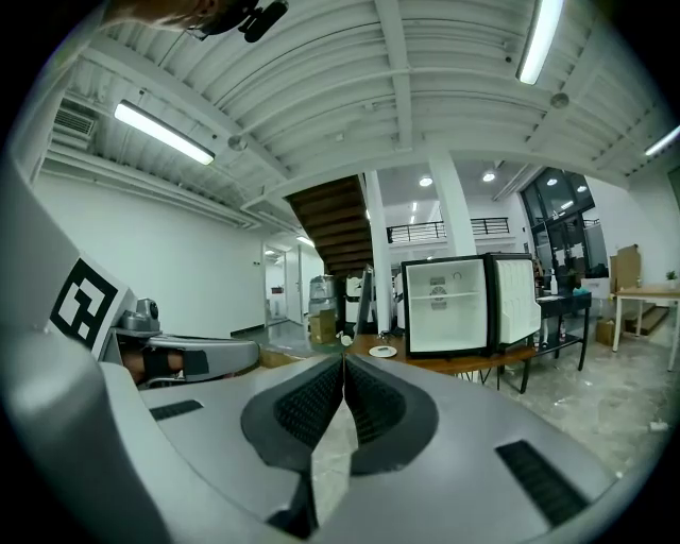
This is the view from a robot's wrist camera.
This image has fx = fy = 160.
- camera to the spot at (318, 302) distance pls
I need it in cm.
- 404.9 cm
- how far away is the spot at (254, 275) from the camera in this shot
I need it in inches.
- 193.7 in
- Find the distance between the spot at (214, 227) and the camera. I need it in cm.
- 370.6 cm
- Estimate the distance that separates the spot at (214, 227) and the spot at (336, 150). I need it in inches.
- 148.4 in
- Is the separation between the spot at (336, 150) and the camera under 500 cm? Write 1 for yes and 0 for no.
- 1
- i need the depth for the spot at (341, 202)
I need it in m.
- 3.544 m
